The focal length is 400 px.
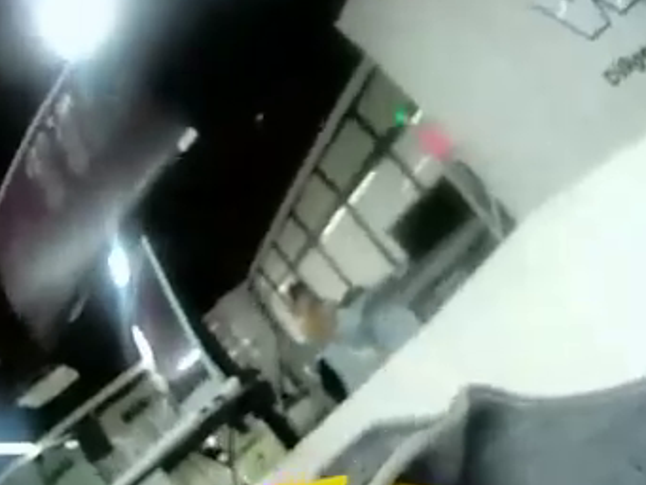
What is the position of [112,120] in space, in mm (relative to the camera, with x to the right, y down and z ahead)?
(-331, -201, 554)

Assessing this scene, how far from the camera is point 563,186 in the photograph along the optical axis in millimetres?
2276

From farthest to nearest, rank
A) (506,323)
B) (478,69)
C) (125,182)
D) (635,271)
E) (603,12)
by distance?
(478,69), (603,12), (125,182), (506,323), (635,271)

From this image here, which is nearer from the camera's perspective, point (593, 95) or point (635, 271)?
point (635, 271)

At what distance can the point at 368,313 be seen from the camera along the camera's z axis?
2.32 meters

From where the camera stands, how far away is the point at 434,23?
7.957ft

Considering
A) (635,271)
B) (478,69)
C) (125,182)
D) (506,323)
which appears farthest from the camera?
(478,69)

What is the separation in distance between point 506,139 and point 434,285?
1107 mm

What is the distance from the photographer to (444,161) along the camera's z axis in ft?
8.55

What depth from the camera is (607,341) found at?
209 millimetres

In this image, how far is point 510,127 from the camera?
2.38 meters

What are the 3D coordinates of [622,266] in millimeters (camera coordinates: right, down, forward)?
(258, 12, 279)

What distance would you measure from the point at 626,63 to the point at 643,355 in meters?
2.42

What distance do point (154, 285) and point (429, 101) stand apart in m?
2.60

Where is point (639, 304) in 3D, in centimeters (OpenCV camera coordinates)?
(21.6, 3.5, 21.1)

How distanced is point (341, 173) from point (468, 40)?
84.68 inches

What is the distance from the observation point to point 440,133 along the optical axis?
106.35 inches

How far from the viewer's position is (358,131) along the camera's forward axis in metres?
3.88

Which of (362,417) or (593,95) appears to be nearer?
(362,417)

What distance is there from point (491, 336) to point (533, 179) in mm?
2404

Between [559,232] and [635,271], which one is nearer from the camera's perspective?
[635,271]

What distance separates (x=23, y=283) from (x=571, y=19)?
2.75 meters

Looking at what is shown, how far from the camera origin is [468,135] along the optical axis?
2.60 m
